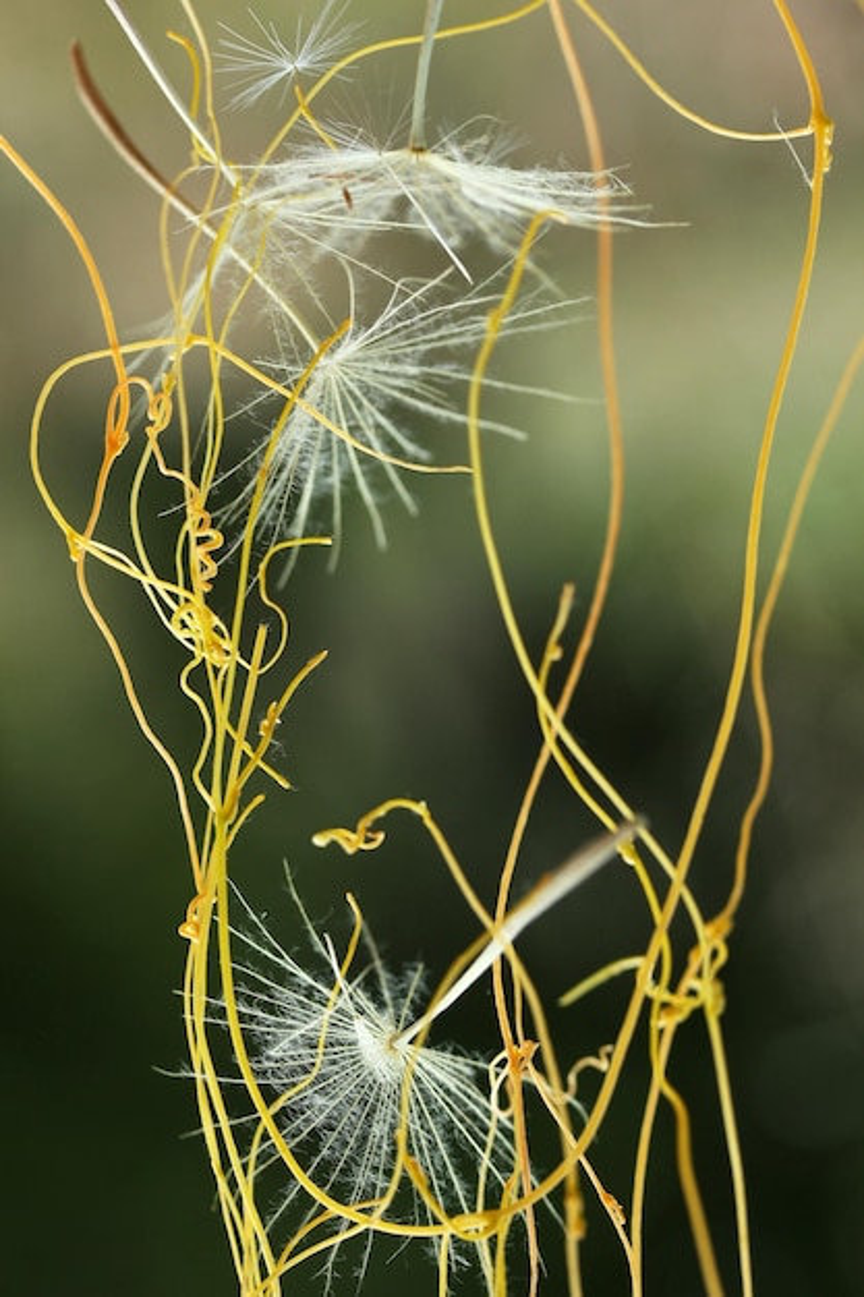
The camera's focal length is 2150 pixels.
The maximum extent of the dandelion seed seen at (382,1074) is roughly 0.8 inches.
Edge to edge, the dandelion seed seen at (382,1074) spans 0.5 inches.
